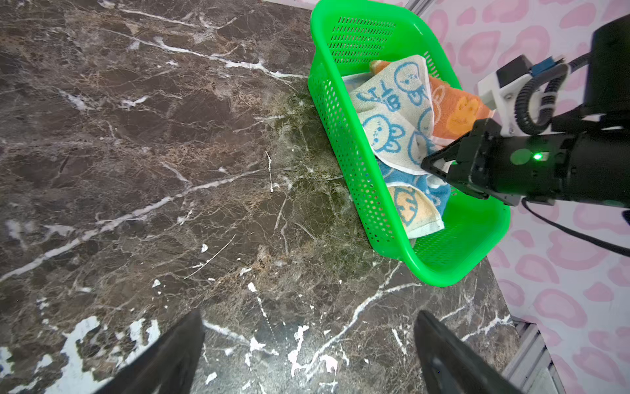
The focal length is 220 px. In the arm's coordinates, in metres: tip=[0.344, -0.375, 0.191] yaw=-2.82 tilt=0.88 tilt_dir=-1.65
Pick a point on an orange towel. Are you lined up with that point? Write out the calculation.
Orange towel: at (457, 109)
Spot straight below the gripper: (236, 294)
Error right in the image ≈ 0.308 m
Error up in the image ≈ 0.256 m
Image right, in the arm's axes = (cos(yaw), sin(yaw)) = (cos(-2.82), sin(-2.82)) = (-0.949, -0.316)
Image up, in the arm's axes = (-sin(yaw), cos(yaw)) = (0.316, -0.949)
Move = error right · image right + error up · image up = 0.308 · (-0.949, -0.316) + 0.256 · (0.316, -0.949) = (-0.211, -0.340) m
Goal = tip + move = (0.344, -0.375) + (-0.211, -0.340) = (0.133, -0.715) m
Length of the move = √((-0.211)² + (-0.340)²) = 0.400 m
Lined up (within 0.02 m)? 0.400 ≥ 0.02, so no
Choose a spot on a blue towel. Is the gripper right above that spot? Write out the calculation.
Blue towel: at (405, 177)
Spot straight below the gripper: (236, 294)
Error right in the image ≈ 0.231 m
Error up in the image ≈ 0.152 m
Image right, in the arm's axes = (cos(yaw), sin(yaw)) = (cos(-2.82), sin(-2.82)) = (-0.949, -0.316)
Image up, in the arm's axes = (-sin(yaw), cos(yaw)) = (0.316, -0.949)
Move = error right · image right + error up · image up = 0.231 · (-0.949, -0.316) + 0.152 · (0.316, -0.949) = (-0.171, -0.217) m
Goal = tip + move = (0.344, -0.375) + (-0.171, -0.217) = (0.173, -0.592) m
Length of the move = √((-0.171)² + (-0.217)²) = 0.276 m
Lined up (within 0.02 m)? 0.276 ≥ 0.02, so no
